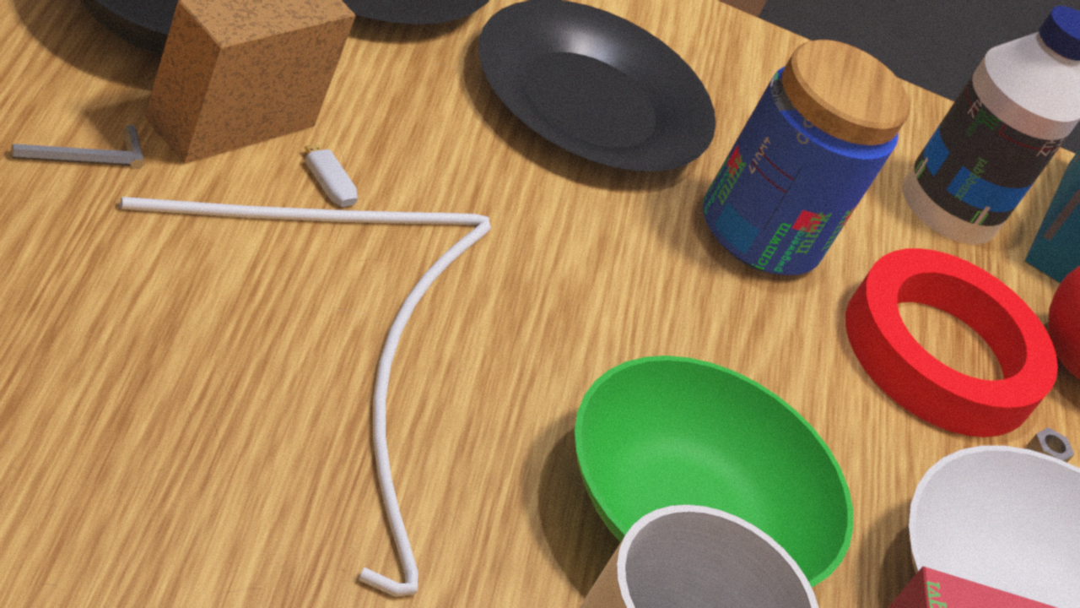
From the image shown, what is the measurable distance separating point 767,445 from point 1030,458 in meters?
0.136

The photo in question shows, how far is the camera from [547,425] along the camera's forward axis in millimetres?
862

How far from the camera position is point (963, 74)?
2.692 metres

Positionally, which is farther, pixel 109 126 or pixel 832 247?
pixel 832 247

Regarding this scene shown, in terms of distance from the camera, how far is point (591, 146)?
100.3cm

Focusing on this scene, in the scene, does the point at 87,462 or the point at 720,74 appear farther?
the point at 720,74

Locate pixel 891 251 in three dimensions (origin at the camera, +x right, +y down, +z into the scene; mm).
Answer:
(196, -29, 1053)

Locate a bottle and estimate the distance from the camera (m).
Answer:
(1000,133), 1.033 m

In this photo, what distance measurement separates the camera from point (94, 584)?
0.716 metres

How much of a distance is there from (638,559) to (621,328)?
230mm

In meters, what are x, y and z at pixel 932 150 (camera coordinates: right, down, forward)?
(0.223, -0.087, 1.073)

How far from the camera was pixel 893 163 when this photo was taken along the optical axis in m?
1.115

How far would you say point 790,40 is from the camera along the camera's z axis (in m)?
1.169

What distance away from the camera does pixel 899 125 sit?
3.078 ft

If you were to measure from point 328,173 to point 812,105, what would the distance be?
0.784ft

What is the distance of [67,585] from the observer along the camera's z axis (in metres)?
0.711

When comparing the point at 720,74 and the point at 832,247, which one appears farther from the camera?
the point at 720,74

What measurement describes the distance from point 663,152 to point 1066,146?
1777 millimetres
